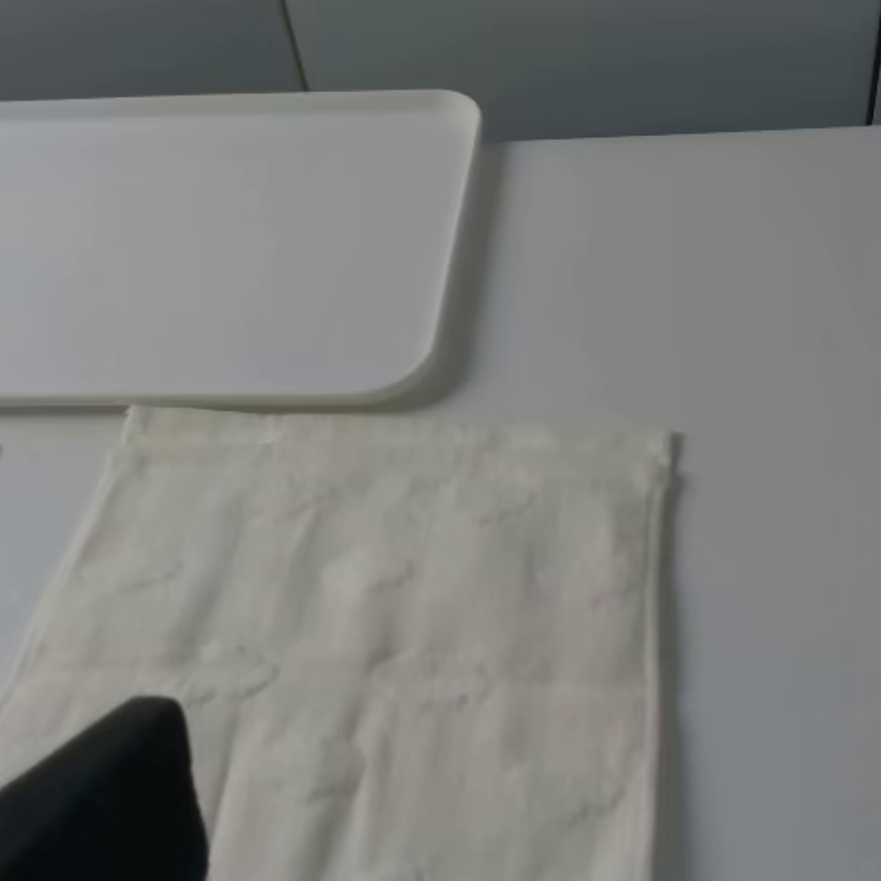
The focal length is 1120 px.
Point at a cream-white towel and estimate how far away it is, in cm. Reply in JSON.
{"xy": [386, 643], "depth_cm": 42.5}
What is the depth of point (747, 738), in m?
0.40
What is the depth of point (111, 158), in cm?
64.3
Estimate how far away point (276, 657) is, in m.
0.42
